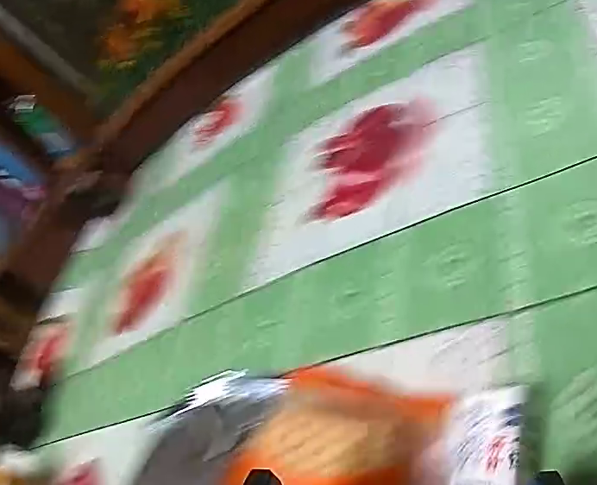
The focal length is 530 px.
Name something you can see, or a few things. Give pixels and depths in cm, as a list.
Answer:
- small white packet (492, 455): 13.9 cm

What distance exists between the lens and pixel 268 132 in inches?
16.68

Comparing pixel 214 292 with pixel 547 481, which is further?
pixel 214 292

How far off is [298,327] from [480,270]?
3.59 inches

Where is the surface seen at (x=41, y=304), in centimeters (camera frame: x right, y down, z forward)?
(-112.2, 21.4, 210.0)

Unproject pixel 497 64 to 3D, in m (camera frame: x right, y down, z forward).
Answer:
(0.104, -0.102, 0.267)

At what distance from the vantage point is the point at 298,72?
46.6 centimetres

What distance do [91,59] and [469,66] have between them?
1.356m

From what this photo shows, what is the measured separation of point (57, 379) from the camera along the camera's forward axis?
46.3cm

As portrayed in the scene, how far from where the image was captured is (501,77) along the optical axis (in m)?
0.257

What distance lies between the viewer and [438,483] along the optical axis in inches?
5.75

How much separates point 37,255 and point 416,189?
166.2 cm

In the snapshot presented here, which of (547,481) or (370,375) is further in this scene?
(370,375)

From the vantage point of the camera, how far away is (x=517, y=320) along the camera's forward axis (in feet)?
0.535

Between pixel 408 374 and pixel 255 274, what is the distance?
0.136 metres

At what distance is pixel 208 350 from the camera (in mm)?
287

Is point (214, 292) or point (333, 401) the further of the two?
point (214, 292)

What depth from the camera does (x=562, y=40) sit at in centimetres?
24.3
